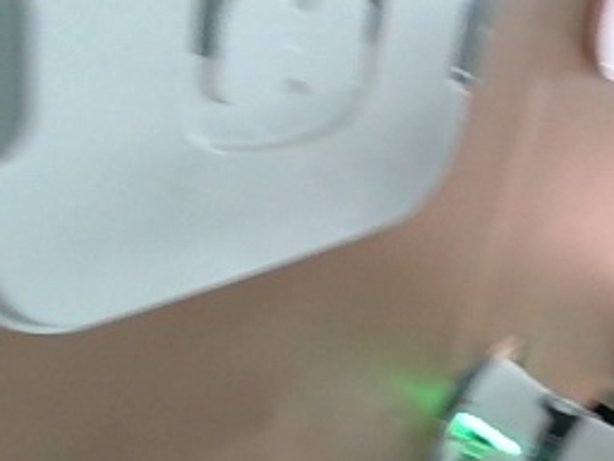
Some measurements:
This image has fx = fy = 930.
How much distance separates the camera from pixel (485, 104)?
A: 50.1 centimeters B: 90.5 centimeters

B

Which has the lower depth value, pixel (202, 42) or pixel (567, 394)?
A: pixel (202, 42) B: pixel (567, 394)

A

I need to know which is nearer the camera, pixel (598, 267) or pixel (396, 39).
A: pixel (396, 39) B: pixel (598, 267)

A

Where along the depth axis is pixel (22, 255), counting from the camera?
A: 313.4 centimeters B: 153.4 centimeters C: 36.7 centimeters D: 75.1 centimeters

C

is pixel (166, 102) closer than 20 centimeters to the camera
A: Yes B: No

B

how far is it pixel (396, 39) to pixel (598, 267)
A: 48.0 centimeters B: 24.4 centimeters C: 184.7 centimeters D: 94.1 centimeters

D

